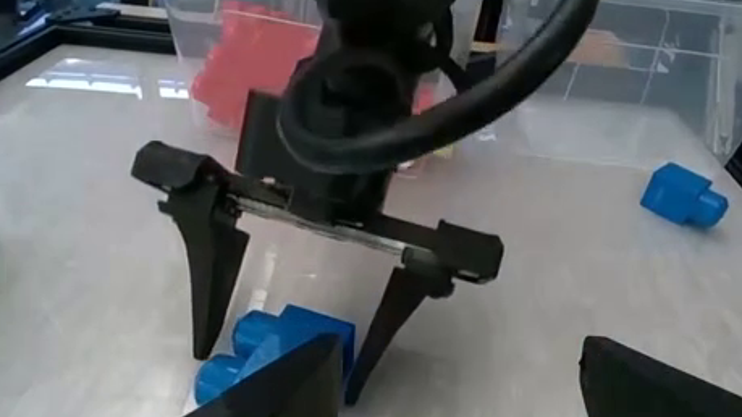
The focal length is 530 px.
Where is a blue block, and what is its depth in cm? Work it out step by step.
Position in the image: (679, 197)
Opposite edges: (651, 181), (721, 216)
Span in pixels = sqrt((721 - 651)**2 + (216 - 181)**2) = 78 px
True span ~ 5.9 cm
Depth = focal length * true span / span in pixels = 530 * 5.9 / 78 = 40.1 cm
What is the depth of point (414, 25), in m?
0.212
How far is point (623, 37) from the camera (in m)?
0.398
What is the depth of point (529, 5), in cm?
38.7
